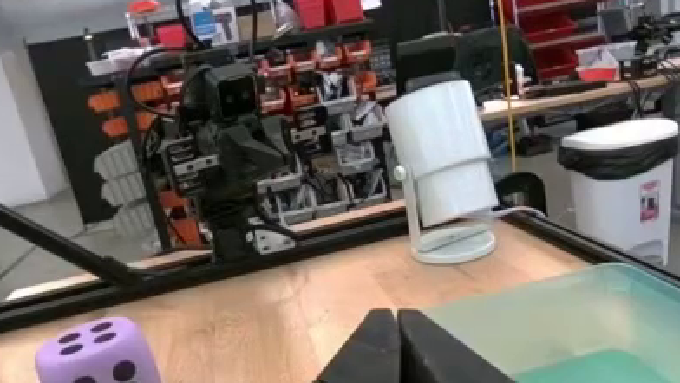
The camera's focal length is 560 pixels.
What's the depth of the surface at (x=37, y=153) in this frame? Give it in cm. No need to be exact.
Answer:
about 489 cm
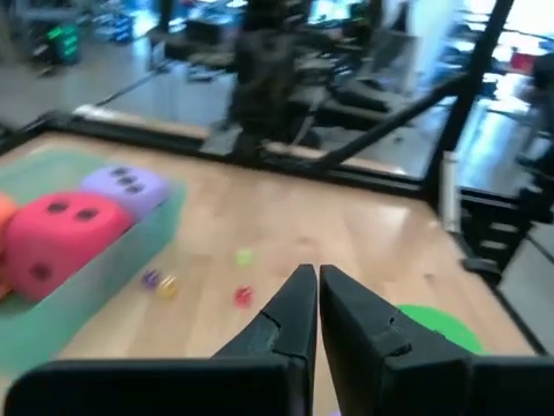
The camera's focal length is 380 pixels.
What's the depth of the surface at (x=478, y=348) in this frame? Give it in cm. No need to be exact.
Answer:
about 28 cm
